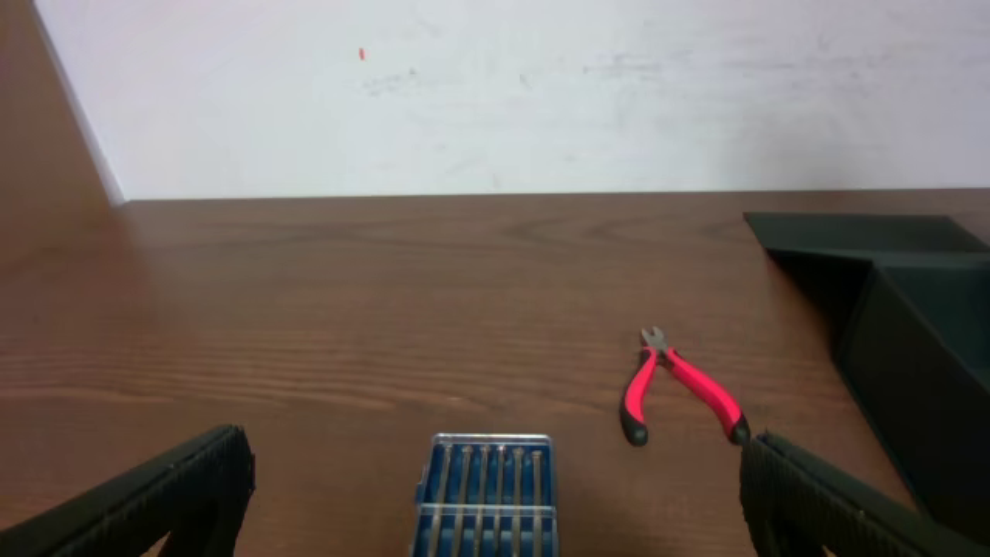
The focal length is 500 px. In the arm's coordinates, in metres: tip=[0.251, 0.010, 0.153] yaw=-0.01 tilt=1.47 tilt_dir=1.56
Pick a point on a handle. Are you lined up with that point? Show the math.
Handle: at (630, 409)
Where the gripper would land if lowered vertically: below the picture
Error right in the picture ≈ 0.072 m
Error up in the picture ≈ 0.154 m
Picture right, in the arm's axes = (cos(yaw), sin(yaw)) = (cos(-0.01), sin(-0.01)) = (1.000, -0.010)
Picture up, in the arm's axes = (-sin(yaw), cos(yaw)) = (0.010, 1.000)
Move = error right × picture right + error up × picture up = 0.072 × (1.000, -0.010) + 0.154 × (0.010, 1.000) = (0.074, 0.153) m
Target = tip + move = (0.251, 0.010) + (0.074, 0.153) = (0.325, 0.163) m
Distance to move = √(0.074² + 0.153²) = 0.170 m
Lined up (within 0.02 m)? 0.170 ≥ 0.02, so no
